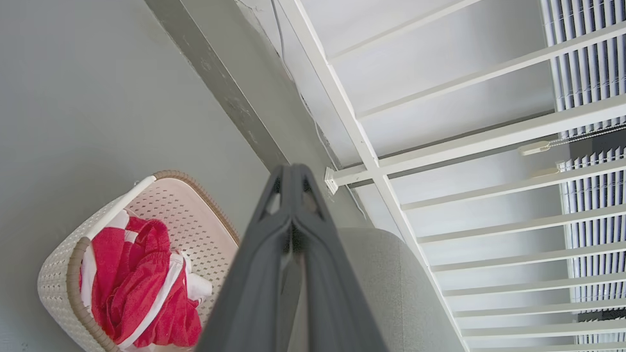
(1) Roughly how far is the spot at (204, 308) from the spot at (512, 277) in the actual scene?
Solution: Roughly 131.0 cm.
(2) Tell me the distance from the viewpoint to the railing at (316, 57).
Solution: Around 78.5 cm.
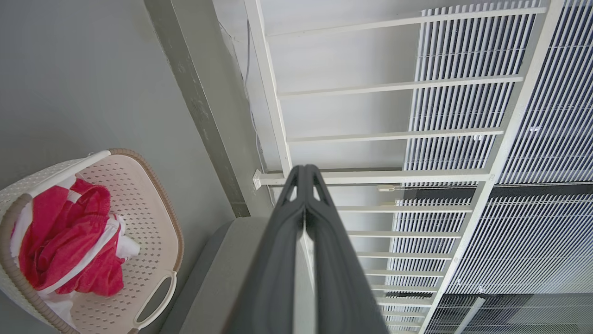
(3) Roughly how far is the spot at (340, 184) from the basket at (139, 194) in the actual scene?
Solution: Roughly 97.8 cm.
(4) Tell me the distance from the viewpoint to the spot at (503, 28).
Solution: Around 62.1 cm.
